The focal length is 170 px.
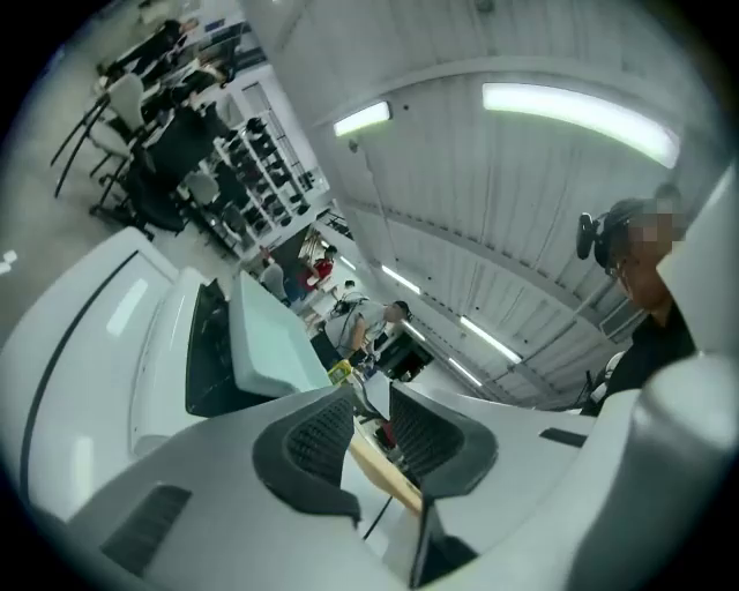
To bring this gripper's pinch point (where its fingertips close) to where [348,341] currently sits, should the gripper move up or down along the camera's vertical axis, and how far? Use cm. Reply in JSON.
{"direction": "down", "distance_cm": 39.4}

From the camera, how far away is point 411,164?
2.024 m

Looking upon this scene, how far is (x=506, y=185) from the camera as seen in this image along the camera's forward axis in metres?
1.280

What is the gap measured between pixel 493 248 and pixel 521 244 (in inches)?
15.47

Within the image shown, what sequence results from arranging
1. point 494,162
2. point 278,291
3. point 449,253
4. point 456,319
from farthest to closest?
point 456,319, point 449,253, point 278,291, point 494,162

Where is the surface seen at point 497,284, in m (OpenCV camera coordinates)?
(1.859, -0.190, 2.220)

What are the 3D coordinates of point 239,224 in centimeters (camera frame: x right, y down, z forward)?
(-224.8, -126.4, 247.7)

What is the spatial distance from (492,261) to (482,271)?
0.471 meters

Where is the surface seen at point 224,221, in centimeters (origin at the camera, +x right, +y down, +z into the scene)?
(-243.7, -128.7, 229.3)

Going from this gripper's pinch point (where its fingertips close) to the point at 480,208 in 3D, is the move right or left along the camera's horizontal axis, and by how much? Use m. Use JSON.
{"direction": "right", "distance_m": 1.290}

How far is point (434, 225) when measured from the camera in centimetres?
253.9

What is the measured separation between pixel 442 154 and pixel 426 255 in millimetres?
1843

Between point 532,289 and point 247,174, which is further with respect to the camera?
point 247,174

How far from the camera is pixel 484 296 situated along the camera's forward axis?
102.29 inches

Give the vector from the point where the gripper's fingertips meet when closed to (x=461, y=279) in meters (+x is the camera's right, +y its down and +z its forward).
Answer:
(1.584, -0.360, 2.719)

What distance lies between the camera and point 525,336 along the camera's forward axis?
2252 mm

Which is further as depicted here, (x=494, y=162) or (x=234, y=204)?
(x=234, y=204)

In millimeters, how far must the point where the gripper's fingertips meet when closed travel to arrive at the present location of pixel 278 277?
2007

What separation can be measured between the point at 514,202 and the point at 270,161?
3625 millimetres

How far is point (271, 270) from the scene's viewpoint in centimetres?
170.8

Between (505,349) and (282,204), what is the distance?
15.380 ft

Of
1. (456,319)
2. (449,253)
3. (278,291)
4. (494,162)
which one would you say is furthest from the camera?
(456,319)

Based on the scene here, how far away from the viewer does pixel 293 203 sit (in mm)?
3058

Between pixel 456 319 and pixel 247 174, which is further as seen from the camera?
pixel 456 319

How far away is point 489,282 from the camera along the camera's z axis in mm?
2325

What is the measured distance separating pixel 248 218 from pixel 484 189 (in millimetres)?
3719

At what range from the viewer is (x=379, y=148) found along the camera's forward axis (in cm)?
219.7
